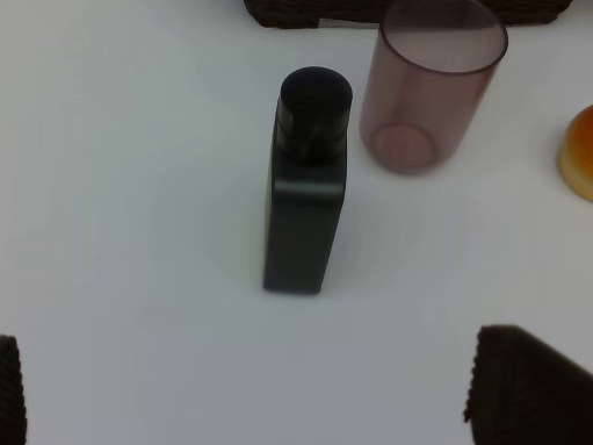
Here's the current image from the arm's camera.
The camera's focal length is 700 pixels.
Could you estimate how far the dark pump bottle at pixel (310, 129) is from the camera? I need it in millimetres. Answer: 298 millimetres.
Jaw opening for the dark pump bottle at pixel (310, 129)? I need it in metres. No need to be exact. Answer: 0.03 metres.
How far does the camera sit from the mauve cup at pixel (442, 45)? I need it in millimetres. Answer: 400 millimetres.
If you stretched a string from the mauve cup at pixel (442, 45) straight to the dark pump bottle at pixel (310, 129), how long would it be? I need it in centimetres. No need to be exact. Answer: 14 centimetres.
